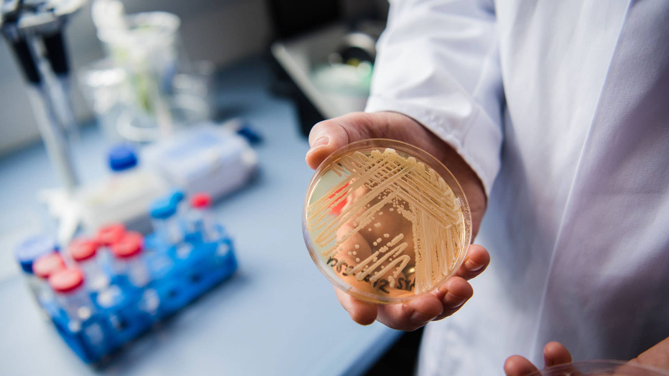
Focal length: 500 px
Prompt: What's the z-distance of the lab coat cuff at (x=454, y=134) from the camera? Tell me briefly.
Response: Estimated at 32.6 cm.

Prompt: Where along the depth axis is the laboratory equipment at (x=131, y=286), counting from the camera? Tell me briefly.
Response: Somewhere near 39.7 cm.

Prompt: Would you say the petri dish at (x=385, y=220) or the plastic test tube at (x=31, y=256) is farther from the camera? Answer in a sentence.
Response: The plastic test tube is further.

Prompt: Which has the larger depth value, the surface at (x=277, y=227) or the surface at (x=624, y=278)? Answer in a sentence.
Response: The surface at (x=277, y=227) is deeper.

